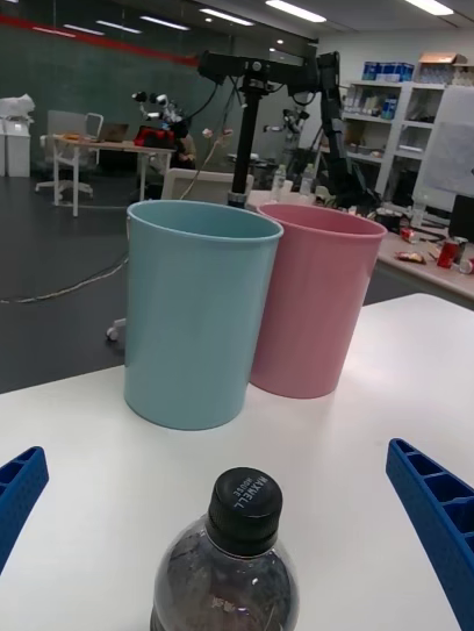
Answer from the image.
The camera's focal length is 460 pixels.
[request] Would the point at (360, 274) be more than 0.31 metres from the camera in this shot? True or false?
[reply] true
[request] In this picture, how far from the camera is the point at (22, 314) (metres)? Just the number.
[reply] 2.55
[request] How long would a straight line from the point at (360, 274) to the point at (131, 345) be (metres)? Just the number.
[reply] 0.28
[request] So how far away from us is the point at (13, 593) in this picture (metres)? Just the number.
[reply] 0.31
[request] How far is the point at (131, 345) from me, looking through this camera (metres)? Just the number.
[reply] 0.50
